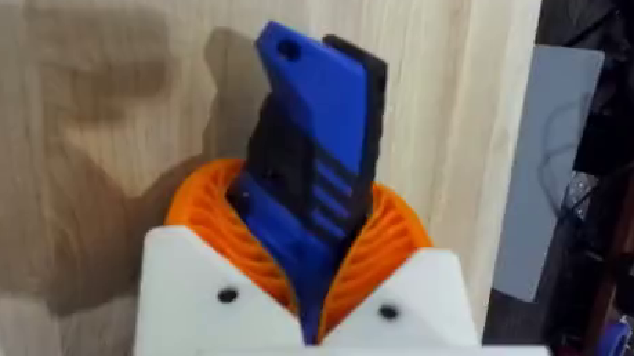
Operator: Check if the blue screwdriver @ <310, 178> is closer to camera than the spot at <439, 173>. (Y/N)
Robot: Y
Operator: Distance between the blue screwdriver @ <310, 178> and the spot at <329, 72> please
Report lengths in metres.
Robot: Just about 0.035 metres.
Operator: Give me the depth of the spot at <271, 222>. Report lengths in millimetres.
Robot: I'd say 174 millimetres.
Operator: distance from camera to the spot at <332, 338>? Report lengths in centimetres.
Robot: Around 13.2 centimetres.
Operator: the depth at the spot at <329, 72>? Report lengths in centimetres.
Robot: It's about 15.6 centimetres away.
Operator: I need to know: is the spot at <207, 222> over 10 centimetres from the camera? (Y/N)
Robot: Y
